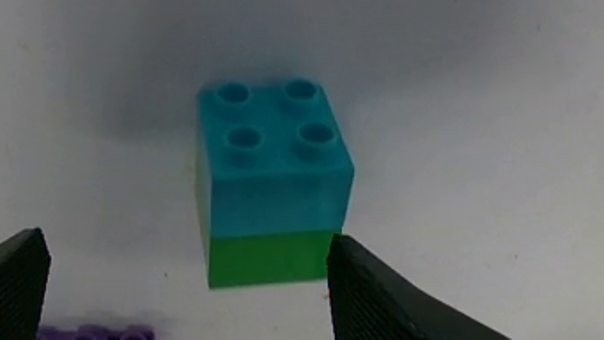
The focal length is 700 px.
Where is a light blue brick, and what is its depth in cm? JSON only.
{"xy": [275, 163], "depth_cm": 15.0}
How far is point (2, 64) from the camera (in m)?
0.158
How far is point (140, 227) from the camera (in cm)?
20.0
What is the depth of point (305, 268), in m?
0.169
